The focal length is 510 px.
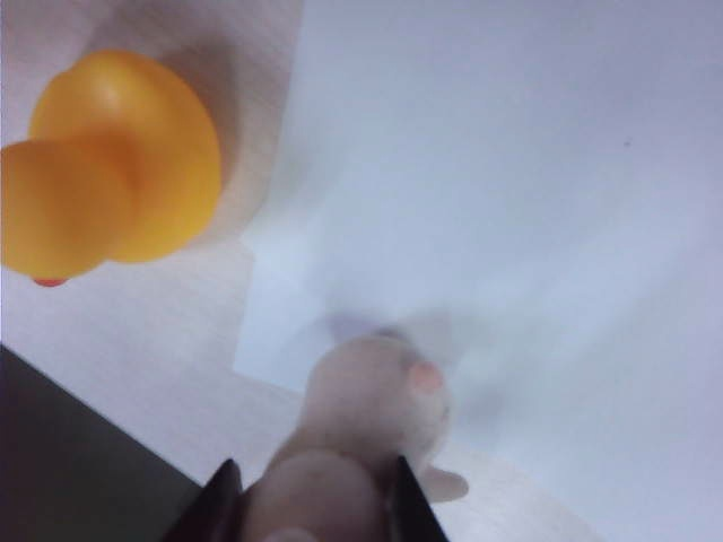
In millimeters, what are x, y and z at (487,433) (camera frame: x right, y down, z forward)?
(31, 43, 134)

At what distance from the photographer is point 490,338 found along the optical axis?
128 millimetres

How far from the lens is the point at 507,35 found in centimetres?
11.1

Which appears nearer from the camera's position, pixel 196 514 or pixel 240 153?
pixel 196 514

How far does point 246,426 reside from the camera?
14.6 centimetres

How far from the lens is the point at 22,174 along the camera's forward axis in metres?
0.094

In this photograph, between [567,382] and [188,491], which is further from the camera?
[188,491]

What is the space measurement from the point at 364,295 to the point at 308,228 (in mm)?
22

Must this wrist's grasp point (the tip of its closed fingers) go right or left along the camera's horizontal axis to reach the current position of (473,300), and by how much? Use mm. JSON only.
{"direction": "right", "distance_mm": 35}

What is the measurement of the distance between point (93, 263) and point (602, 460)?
128 millimetres

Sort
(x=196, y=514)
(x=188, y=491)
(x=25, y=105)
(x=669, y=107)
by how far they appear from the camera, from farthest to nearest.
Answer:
(x=188, y=491) → (x=25, y=105) → (x=669, y=107) → (x=196, y=514)

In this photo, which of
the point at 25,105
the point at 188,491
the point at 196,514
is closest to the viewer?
the point at 196,514

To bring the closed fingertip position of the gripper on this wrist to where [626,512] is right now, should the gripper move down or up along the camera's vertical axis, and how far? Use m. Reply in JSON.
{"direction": "down", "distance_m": 0.026}

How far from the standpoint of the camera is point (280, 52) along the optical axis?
0.120m

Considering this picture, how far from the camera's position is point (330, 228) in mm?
128

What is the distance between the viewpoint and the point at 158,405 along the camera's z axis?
14.9 cm

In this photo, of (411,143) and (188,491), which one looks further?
(188,491)

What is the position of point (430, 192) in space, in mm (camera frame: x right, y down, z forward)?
(15, -18, 122)

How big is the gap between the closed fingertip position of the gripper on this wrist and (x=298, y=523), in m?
0.014

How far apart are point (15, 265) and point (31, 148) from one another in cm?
2.3

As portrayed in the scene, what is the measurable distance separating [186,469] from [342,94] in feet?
0.380

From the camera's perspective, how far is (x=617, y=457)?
0.426 feet

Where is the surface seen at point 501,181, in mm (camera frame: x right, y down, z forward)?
(31, -20, 118)

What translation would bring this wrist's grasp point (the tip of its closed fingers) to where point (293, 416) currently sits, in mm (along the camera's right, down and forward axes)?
(-12, 4, 47)

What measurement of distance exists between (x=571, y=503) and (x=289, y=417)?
7.8 centimetres

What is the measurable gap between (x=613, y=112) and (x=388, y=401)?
7.9cm

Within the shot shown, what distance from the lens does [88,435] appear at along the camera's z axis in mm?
157
